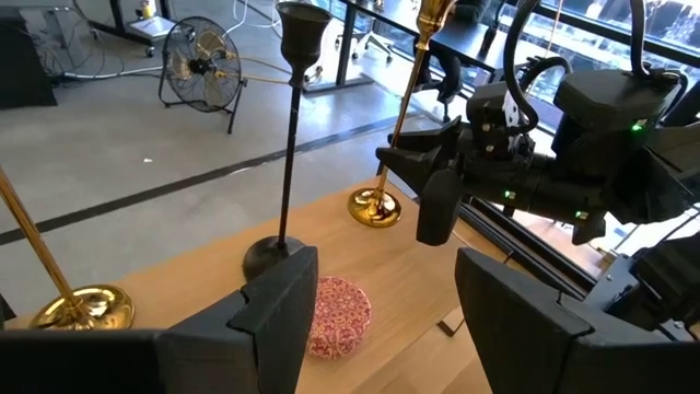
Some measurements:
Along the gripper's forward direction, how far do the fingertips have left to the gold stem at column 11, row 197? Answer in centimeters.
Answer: 8.0 centimeters
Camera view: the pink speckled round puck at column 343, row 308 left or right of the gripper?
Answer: left
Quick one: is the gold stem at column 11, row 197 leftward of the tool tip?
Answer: yes
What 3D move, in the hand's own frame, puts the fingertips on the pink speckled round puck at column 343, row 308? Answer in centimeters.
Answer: 1.8 centimeters left, 12.0 centimeters down, 13.7 centimeters forward
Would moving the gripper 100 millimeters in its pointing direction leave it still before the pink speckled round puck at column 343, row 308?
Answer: yes
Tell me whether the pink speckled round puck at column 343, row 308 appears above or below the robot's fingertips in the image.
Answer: below
